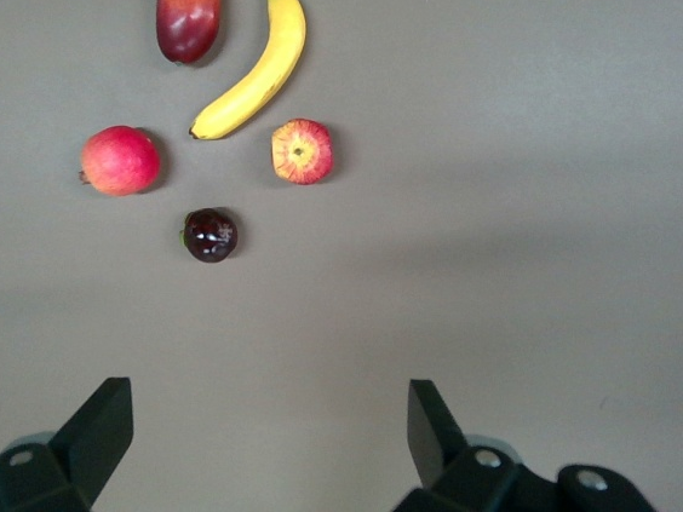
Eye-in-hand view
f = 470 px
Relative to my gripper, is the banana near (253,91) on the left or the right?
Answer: left
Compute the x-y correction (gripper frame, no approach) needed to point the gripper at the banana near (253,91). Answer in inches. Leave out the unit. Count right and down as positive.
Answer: [-1.5, -6.9]
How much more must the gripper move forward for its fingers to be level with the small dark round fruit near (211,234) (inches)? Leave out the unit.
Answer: 13.8
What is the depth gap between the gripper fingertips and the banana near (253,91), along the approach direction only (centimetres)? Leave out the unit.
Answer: 34.7
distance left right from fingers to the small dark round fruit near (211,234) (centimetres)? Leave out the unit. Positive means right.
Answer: -8.6
